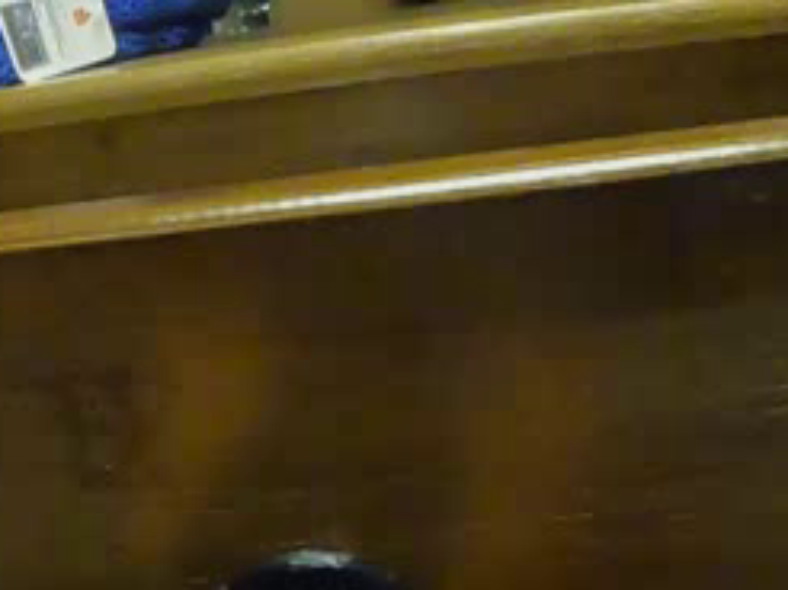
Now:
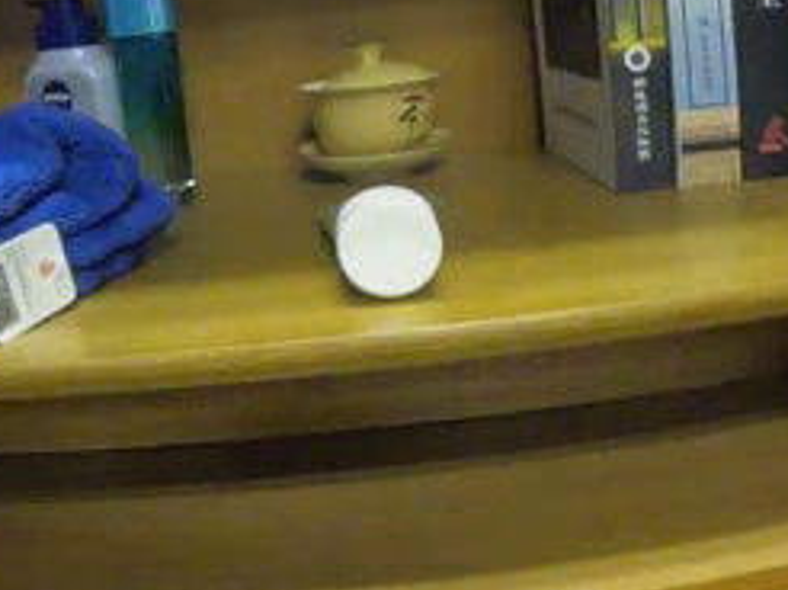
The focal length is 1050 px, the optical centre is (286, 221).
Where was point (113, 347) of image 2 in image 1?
[147, 74]
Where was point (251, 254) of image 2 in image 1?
[317, 28]
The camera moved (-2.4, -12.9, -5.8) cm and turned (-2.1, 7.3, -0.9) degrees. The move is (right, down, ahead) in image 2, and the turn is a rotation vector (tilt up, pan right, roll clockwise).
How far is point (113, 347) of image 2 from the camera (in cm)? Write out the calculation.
Same point in image 1: (147, 74)
Lens distortion: too large to triangulate
Estimated depth ≈ 37.8 cm
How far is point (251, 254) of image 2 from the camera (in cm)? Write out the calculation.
Same point in image 1: (317, 28)
Lens distortion: too large to triangulate
Estimated depth ≈ 48.7 cm
